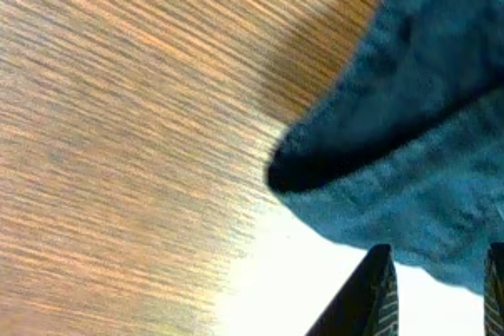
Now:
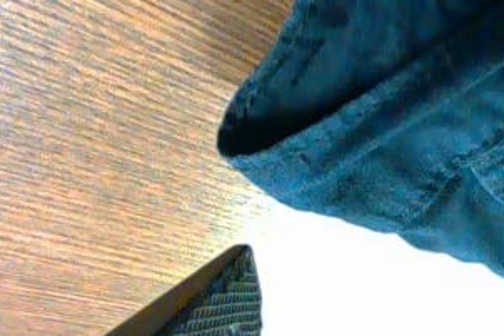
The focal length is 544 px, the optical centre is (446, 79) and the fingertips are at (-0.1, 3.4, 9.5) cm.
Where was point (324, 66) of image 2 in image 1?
[371, 111]
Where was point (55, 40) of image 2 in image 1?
[121, 76]
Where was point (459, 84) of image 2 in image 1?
[498, 134]
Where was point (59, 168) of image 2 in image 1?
[104, 193]
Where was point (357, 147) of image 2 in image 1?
[401, 189]
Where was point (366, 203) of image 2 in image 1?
[400, 239]
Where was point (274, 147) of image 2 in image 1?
[325, 187]
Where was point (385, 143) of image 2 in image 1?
[426, 186]
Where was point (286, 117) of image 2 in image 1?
[331, 156]
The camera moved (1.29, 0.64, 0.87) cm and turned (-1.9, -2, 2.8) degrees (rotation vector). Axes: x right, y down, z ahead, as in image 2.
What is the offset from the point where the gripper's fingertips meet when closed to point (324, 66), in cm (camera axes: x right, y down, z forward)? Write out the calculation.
Same point in image 1: (371, 111)
Lens distortion: small
Without the rotation = (371, 111) rotated by (1.9, 2, -2.8) degrees = (392, 96)
Disparity in x = 392 - 324 = 68 px
Pixels from centre = 392 - 446 = -54 px
Depth = (focal length * move right - pixels from centre * move ahead) / disparity = (544 * 1.29 - (-54) * 0.87) / 68 = (701.76 - (-46.98)) / 68 = 748.74 / 68 = 11.0 cm
Right of the camera = (x - centre x) * depth / focal length = (324 - 446) * 11.0 / 544 = -2.5 cm
Down from the camera = (y - centre y) * depth / focal length = (66 - 79) * 11.0 / 544 = -0.3 cm
From the fingertips = (right, down, depth) - fingertips = (-2.5, -0.3, 11.0) - (-0.1, 3.4, 9.5) = (-2.4, -3.7, 1.5) cm
Would closing now pinch that exact spot? no
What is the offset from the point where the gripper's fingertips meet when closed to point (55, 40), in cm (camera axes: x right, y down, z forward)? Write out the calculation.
Same point in image 1: (121, 76)
Lens distortion: small
Without the rotation = (121, 76) rotated by (1.9, 2, -2.8) degrees = (146, 73)
Disparity in x = 146 - 55 = 91 px
Pixels from centre = 146 - 446 = -300 px
Depth = (focal length * move right - pixels from centre * move ahead) / disparity = (544 * 1.29 - (-300) * 0.87) / 91 = (701.76 - (-261)) / 91 = 962.76 / 91 = 10.6 cm
Right of the camera = (x - centre x) * depth / focal length = (55 - 446) * 10.6 / 544 = -7.6 cm
Down from the camera = (y - centre y) * depth / focal length = (40 - 79) * 10.6 / 544 = -0.8 cm
From the fingertips = (right, down, depth) - fingertips = (-7.6, -0.8, 10.6) - (-0.1, 3.4, 9.5) = (-7.5, -4.2, 1.1) cm
Would closing now pinch that exact spot? no
